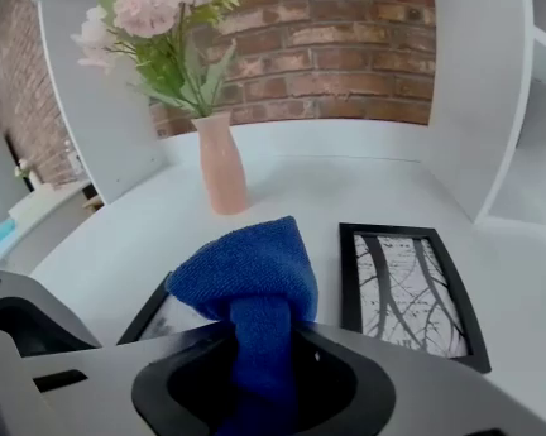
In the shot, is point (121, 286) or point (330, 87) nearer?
point (121, 286)

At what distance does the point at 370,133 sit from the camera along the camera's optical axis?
0.366m

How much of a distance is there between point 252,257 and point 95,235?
35.0cm

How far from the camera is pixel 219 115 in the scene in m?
0.195

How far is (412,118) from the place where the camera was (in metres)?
0.381

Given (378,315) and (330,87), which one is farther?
(330,87)

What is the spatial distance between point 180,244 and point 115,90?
0.444m

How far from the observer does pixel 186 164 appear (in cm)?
50.1

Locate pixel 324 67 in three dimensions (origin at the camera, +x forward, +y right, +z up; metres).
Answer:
(0.371, 0.119, 0.346)

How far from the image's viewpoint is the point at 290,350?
0.262 feet

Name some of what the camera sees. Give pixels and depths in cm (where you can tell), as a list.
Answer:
- blue cloth [247, 279]: 8.6 cm
- brick wall [346, 34]

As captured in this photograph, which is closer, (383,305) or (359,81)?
(383,305)

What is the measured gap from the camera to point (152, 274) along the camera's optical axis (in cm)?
18.3

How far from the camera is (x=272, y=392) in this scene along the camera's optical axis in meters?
0.069

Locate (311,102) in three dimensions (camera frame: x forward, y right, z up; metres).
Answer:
(0.428, 0.095, 0.282)

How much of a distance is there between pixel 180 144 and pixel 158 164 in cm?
9.3

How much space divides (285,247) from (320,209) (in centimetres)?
16.3

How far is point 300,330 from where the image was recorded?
8.2 cm
